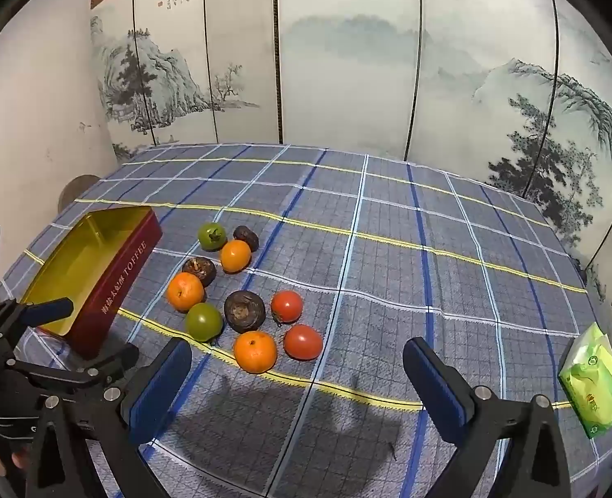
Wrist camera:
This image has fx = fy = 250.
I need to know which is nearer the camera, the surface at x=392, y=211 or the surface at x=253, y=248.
the surface at x=253, y=248
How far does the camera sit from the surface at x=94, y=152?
125.7 cm
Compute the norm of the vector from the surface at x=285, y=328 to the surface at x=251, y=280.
7.4 cm
